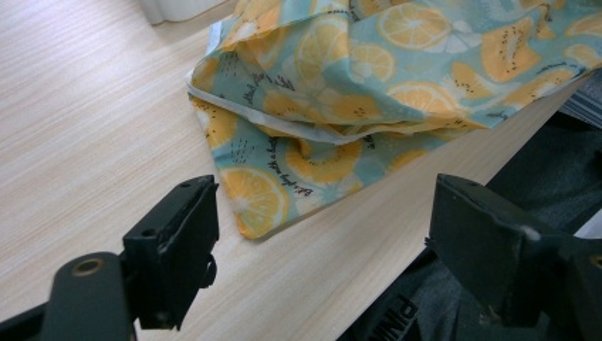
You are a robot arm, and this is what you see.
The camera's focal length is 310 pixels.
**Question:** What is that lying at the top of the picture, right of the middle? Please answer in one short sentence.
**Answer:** It is a crumpled cloth printed with yellow citrus slices on a blue-green background.

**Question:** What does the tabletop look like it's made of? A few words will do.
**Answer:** Pale wood or wood-effect laminate

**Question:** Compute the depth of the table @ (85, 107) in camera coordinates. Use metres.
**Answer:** 0.216 m

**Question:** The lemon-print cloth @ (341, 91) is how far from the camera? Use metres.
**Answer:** 0.127 m

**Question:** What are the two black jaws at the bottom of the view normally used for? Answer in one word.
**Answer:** Gripping

